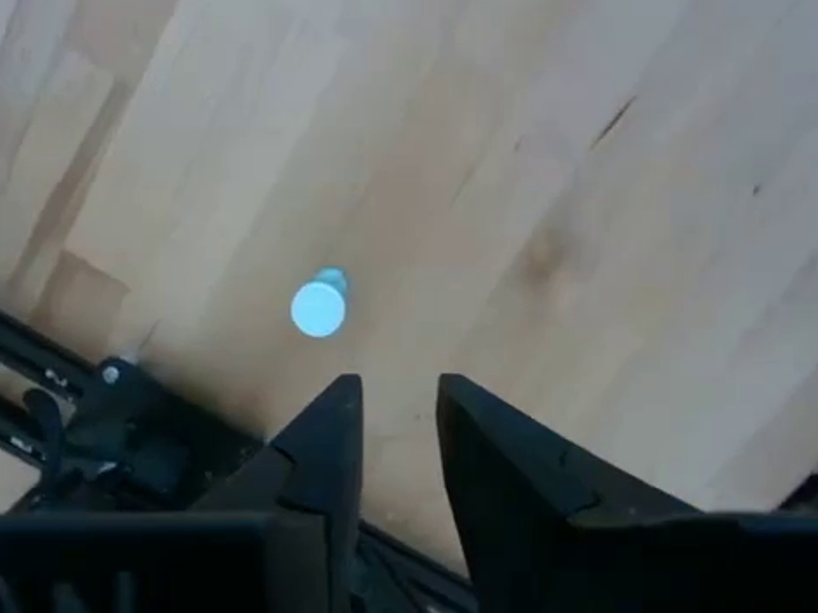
To grasp the pale cap, the jaws have to slide left.
The axial distance from the jaws to the pale cap is seventeen centimetres.
